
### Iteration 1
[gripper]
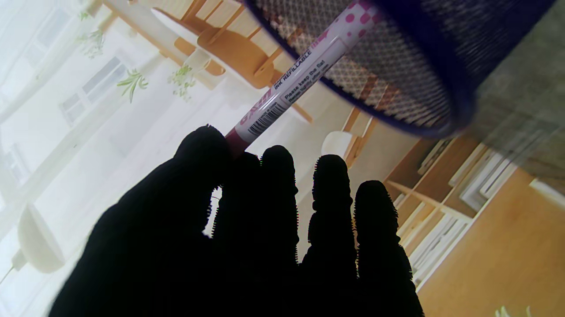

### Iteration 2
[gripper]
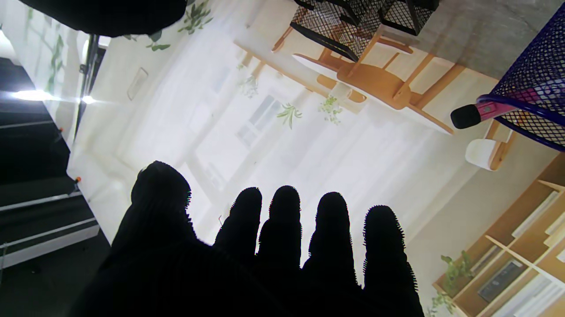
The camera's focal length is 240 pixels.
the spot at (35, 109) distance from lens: 118.4 inches
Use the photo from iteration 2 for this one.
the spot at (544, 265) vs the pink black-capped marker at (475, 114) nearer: the pink black-capped marker at (475, 114)
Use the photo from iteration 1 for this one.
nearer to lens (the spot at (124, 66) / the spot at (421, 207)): the spot at (421, 207)
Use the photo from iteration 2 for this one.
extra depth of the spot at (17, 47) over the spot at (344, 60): 45.1 inches
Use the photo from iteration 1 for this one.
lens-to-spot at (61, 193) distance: 16.2 inches
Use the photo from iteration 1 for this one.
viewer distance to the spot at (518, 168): 11.6 inches
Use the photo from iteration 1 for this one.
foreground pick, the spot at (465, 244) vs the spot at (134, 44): the spot at (465, 244)
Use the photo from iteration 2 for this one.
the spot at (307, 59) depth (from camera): 24.7 inches
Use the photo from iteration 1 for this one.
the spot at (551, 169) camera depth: 9.6 inches
